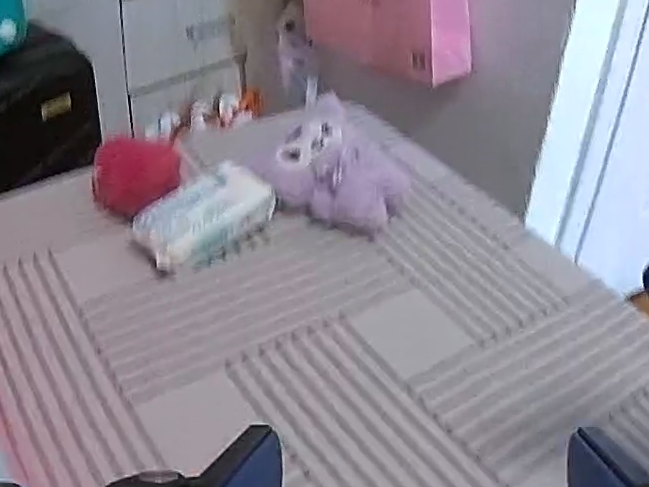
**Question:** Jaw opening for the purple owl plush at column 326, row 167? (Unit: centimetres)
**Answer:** 6.4 centimetres

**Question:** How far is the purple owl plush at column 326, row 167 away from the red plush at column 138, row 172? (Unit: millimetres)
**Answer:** 119 millimetres

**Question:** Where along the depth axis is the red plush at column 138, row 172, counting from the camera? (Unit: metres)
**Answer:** 0.443 metres

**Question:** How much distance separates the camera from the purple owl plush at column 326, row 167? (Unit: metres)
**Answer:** 0.463 metres

